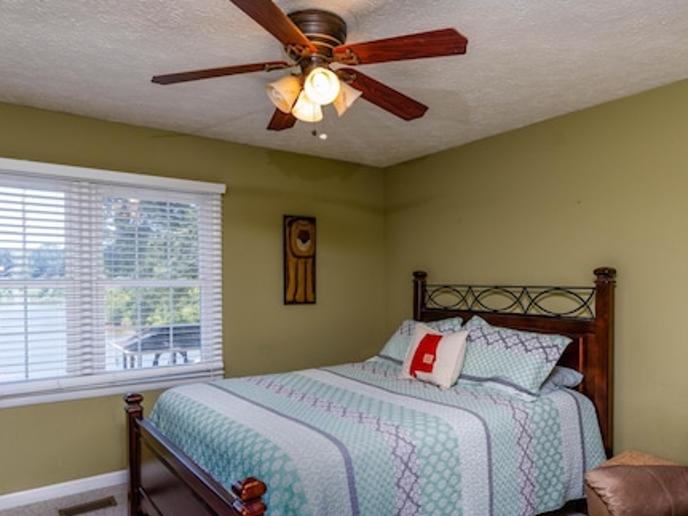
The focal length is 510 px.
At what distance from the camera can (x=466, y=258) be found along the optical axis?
4001 millimetres

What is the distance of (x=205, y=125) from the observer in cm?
359

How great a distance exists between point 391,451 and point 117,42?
2156 mm

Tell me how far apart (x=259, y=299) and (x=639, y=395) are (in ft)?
8.91

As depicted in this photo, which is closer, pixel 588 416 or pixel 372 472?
pixel 372 472

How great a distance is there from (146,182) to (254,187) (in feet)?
2.80

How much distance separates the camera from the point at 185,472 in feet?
7.12

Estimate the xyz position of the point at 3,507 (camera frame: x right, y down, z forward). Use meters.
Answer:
(-2.04, 1.50, 3.03)

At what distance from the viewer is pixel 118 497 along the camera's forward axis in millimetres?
3205

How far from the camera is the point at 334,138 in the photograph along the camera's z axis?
12.7ft

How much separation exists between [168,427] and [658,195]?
116 inches

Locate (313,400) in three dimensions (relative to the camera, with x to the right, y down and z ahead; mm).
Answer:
(-158, 753, 2662)

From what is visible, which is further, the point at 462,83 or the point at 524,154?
the point at 524,154

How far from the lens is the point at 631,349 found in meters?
2.94

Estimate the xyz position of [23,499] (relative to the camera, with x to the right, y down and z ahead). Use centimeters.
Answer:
(-196, 148, 309)

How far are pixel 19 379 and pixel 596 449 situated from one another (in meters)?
3.46

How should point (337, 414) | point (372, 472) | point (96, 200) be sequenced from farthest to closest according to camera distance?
point (96, 200)
point (337, 414)
point (372, 472)

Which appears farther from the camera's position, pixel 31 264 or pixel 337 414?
pixel 31 264

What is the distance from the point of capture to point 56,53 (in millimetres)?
2487

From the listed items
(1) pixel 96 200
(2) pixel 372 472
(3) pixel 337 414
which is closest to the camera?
(2) pixel 372 472

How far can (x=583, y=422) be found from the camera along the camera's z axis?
9.19ft

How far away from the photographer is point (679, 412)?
2702 millimetres

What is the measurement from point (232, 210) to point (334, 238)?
38.4 inches
